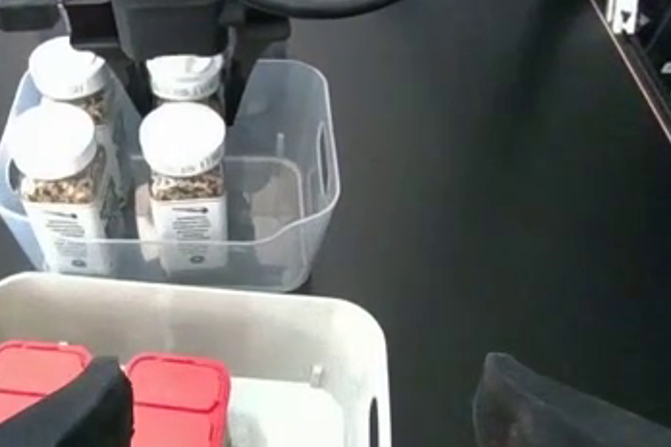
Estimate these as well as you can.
TCP approach offset of the white tray at 346,345: 19.0 centimeters.
left or right from the fingertips to the white tray at 346,345: Right.
